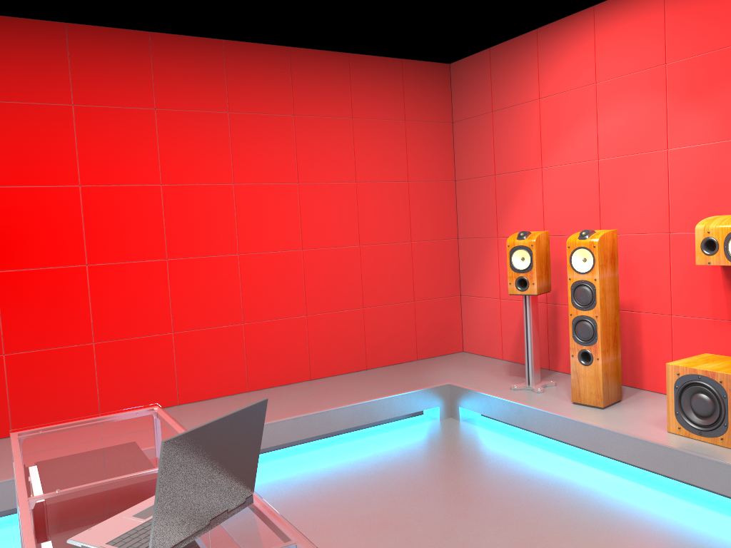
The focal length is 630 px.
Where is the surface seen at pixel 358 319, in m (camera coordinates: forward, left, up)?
(5.04, 0.05, -0.36)

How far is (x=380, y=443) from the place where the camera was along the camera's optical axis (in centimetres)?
407

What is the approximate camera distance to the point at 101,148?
4.02 m

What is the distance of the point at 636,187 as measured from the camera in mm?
3980

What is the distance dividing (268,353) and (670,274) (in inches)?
108

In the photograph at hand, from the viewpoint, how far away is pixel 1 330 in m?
3.77

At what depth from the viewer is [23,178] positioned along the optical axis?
3.81 meters

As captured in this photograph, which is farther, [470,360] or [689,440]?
[470,360]

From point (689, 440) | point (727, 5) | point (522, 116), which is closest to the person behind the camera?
point (689, 440)

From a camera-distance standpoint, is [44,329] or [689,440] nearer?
[689,440]

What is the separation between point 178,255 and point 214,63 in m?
1.35

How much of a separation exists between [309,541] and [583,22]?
12.9ft

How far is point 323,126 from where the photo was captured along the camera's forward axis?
4821 mm

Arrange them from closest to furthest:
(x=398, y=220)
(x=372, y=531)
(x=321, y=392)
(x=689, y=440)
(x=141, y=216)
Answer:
(x=372, y=531) < (x=689, y=440) < (x=141, y=216) < (x=321, y=392) < (x=398, y=220)

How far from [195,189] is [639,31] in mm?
3017

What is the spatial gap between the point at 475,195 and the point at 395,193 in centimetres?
68

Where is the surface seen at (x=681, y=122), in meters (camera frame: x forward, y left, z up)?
(3.69, -1.84, 0.88)

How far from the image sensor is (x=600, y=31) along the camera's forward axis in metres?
4.11

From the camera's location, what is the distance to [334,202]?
4.89 m

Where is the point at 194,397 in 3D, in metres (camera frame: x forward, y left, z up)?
(4.38, 1.18, -0.86)

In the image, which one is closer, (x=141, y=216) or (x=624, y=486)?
(x=624, y=486)

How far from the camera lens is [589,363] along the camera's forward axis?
147 inches

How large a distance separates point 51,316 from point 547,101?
11.9 feet
